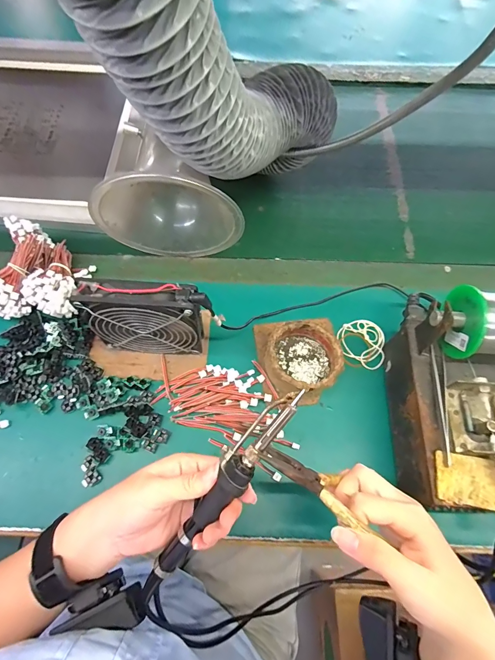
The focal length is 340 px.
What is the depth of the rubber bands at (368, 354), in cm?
43.6
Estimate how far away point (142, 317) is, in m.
0.36
